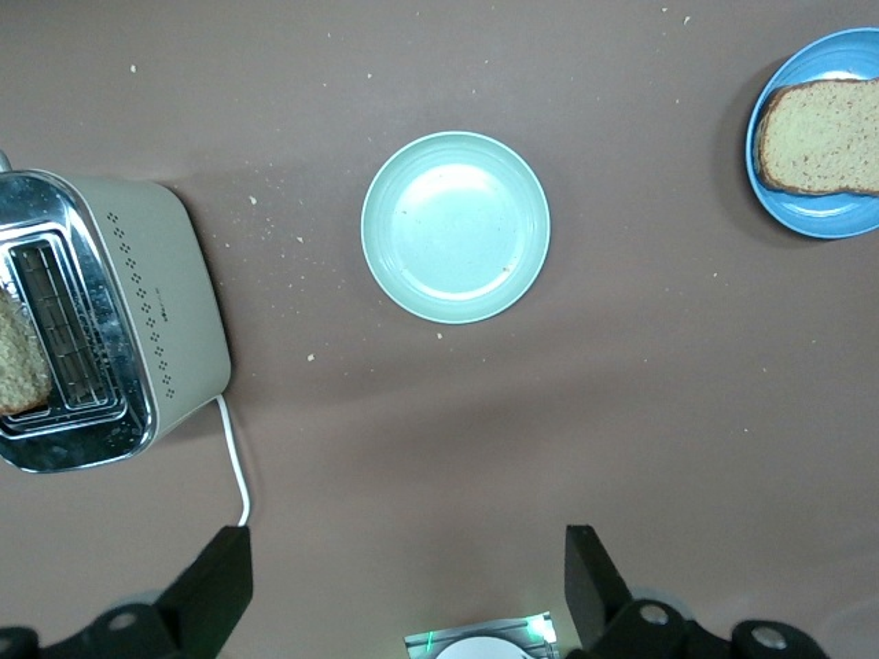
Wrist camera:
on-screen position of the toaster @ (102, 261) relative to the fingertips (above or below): above
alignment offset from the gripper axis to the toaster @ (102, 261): left by 262 millimeters, up by 98 millimeters
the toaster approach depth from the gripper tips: 265 millimeters
